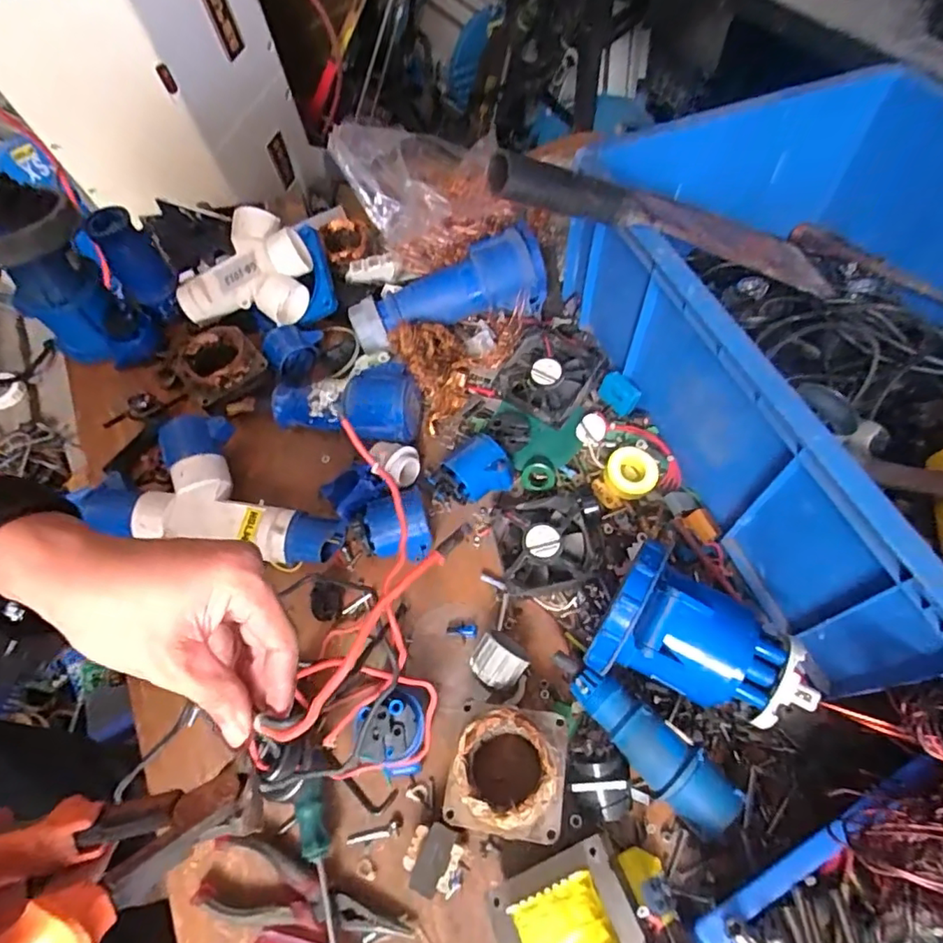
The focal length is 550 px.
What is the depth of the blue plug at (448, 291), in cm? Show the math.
Edges: (360, 345), (545, 260)
Physical size across the line of sight ≈ 21.1 cm
Apparent size = √((545 − 360)² + (345 − 260)²) = 204 px
Depth = focal length × physical size ÷ apparent size = 550 × 21.1 ÷ 204 = 56.9 cm
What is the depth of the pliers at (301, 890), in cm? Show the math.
Edges: (217, 845), (418, 934)
Physical size across the line of sight ≈ 15.4 cm
Apparent size = √((418 − 217)² + (934 − 845)²) = 220 px
Depth = focal length × physical size ÷ apparent size = 550 × 15.4 ÷ 220 = 38.5 cm
